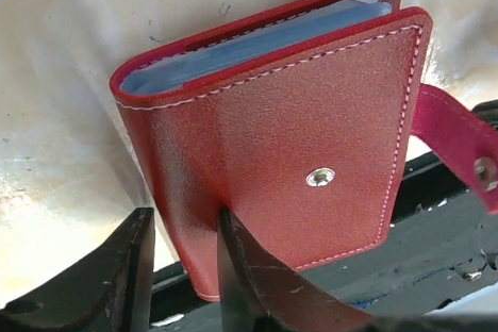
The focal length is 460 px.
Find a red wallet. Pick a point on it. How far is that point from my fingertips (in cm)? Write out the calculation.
Where the fingertips would meet: pixel (182, 223), depth ≈ 14.9 cm
Red wallet: pixel (272, 142), depth ≈ 12.3 cm
Forward = object depth − fingertip depth = 12.3 − 14.9 = -2.6 cm
Right of the fingertips ≈ 2.4 cm
Down from the fingertips ≈ -2.5 cm
Straight-line distance = √(forward² + right² + down²) = √((-2.6)² + 2.4² + (-2.5)²) = 4.3 cm
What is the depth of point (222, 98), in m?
0.109
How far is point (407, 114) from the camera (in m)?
0.125
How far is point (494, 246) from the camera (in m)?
0.241
